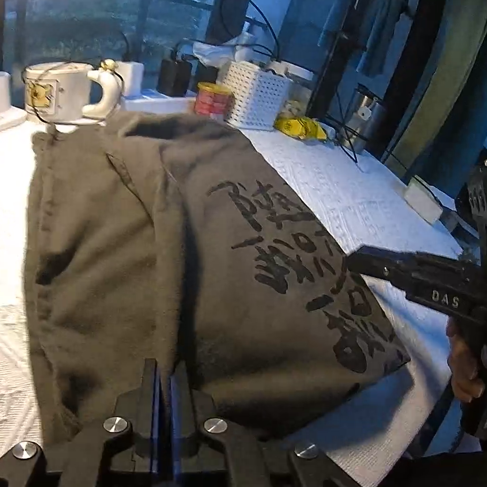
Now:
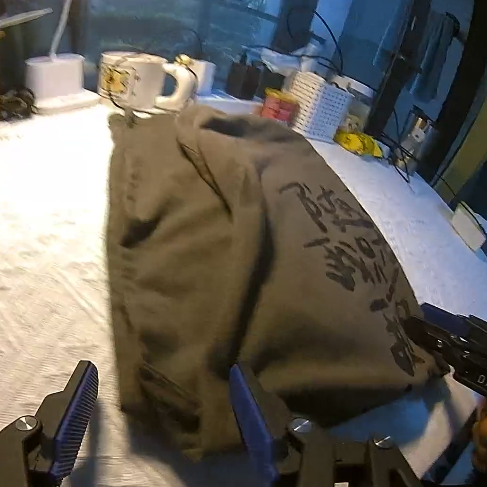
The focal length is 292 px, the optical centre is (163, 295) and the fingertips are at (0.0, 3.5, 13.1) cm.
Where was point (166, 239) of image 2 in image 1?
[81, 269]
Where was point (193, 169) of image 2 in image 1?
[118, 183]
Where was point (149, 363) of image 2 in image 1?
[69, 406]
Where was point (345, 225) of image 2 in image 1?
[282, 221]
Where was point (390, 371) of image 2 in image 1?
[335, 373]
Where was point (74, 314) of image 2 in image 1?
out of view
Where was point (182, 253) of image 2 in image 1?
[97, 283]
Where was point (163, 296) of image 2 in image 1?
[79, 333]
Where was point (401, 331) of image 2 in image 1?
[351, 323]
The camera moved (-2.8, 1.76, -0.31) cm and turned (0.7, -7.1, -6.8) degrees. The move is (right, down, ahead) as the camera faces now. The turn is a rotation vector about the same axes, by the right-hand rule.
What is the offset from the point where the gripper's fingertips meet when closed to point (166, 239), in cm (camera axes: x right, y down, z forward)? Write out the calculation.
In image 1: (81, 269)
Lens distortion: small
Without the rotation = (81, 269) rotated by (-0.7, 7.1, 6.8) degrees = (122, 266)
Parallax in x = 122 − 166 = -44 px
Pixels from centre = 122 − 163 = -41 px
Depth = (focal length × move right − pixels from centre × move ahead) ÷ parallax = (292 × (-2.8) − (-41) × (-0.31)) ÷ (-44) = (-817.6 − 12.71) ÷ (-44) = -830.31 ÷ (-44) = 18.9 cm
Right of the camera = (x − centre x) × depth ÷ focal length = (166 − 163) × 18.9 ÷ 292 = 0.2 cm
Down from the camera = (y − centre y) × depth ÷ focal length = (239 − 295) × 18.9 ÷ 292 = -3.6 cm
Offset = (right, down, depth) − fingertips = (0.2, -3.6, 18.9) − (0.0, 3.5, 13.1) = (0.2, -7.1, 5.8) cm
Between the fingers? no
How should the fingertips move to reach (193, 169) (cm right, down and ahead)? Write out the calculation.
In image 1: (118, 183)
Lens distortion: too large to triangulate
Depth ≈ 22.0 cm
Right of the camera ≈ 2.4 cm
Down from the camera ≈ -10.2 cm
Offset = (right, down, depth) − fingertips = (2.4, -10.2, 22.0) − (0.0, 3.5, 13.1) = (2.4, -13.7, 8.9) cm
Between the fingers? no
